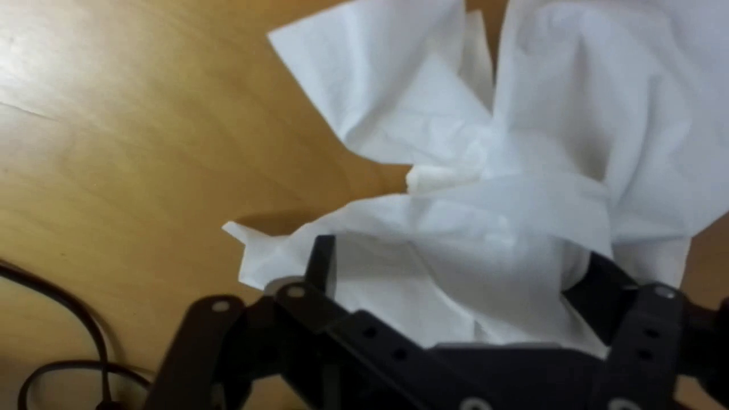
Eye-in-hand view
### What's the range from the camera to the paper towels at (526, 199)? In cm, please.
14.7 centimetres

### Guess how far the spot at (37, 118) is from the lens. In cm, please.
16.8 centimetres

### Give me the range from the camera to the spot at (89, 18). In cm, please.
15.3 centimetres

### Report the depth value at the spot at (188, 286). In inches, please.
7.9 inches

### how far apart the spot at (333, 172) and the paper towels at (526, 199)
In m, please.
0.077 metres

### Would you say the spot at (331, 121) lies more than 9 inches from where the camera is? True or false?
false

